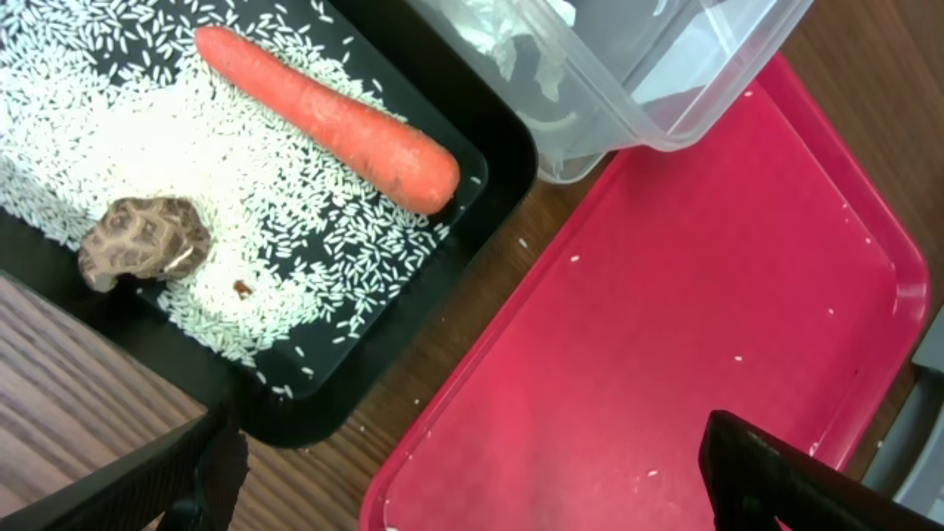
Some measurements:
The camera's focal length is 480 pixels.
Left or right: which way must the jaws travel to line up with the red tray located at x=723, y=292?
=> right
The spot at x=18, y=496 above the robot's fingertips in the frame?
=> no
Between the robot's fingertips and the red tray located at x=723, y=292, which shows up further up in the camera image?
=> the red tray located at x=723, y=292
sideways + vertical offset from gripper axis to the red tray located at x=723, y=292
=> right 17 cm, down 9 cm
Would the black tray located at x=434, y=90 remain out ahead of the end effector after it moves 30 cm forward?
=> no
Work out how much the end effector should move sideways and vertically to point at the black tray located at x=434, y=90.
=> left 2 cm, up 5 cm
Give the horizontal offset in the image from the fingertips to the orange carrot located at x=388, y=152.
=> left 4 cm
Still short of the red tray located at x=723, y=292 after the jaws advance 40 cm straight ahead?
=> no
